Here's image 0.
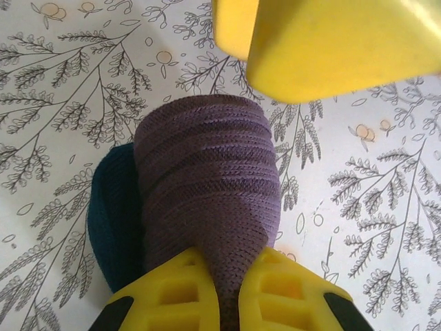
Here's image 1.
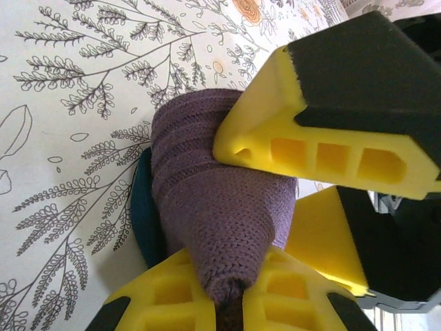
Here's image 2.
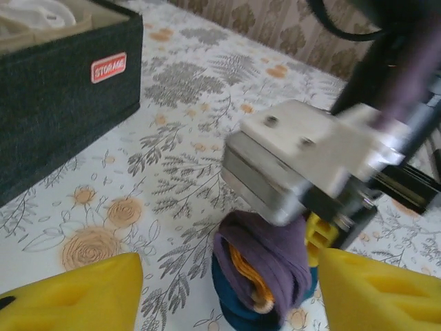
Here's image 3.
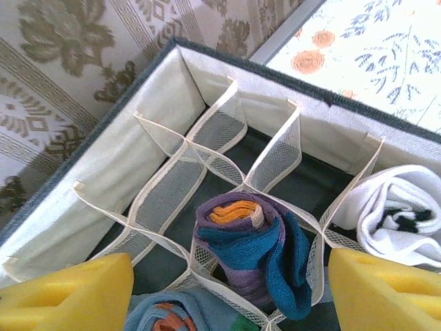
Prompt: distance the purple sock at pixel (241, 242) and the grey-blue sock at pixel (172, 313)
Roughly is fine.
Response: Approximately 6 cm.

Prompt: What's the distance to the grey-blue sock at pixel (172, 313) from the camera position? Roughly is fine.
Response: Maybe 17 cm.

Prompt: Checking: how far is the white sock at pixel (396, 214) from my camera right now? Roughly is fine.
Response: It's roughly 17 cm from the lens.

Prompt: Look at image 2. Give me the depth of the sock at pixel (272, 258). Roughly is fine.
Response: Maybe 16 cm.

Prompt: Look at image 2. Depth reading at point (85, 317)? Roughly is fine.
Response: 6 cm from the camera.

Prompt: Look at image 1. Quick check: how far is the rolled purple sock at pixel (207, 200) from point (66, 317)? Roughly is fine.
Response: I'd say 6 cm.

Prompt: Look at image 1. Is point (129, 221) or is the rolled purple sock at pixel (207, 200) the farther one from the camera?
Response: The more distant is point (129, 221).

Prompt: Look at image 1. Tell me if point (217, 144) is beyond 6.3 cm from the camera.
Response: Yes

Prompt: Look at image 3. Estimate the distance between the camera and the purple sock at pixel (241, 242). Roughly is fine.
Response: Roughly 16 cm from the viewpoint.

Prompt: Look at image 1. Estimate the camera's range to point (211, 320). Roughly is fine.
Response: It's 6 cm away.

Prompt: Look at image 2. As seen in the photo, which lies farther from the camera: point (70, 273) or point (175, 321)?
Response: It would be point (175, 321).

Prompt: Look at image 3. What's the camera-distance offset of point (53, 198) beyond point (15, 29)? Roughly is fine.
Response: 4 cm.

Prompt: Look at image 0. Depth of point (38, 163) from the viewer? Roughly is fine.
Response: I'd estimate 13 cm.

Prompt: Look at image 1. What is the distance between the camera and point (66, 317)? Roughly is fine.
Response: Roughly 9 cm.

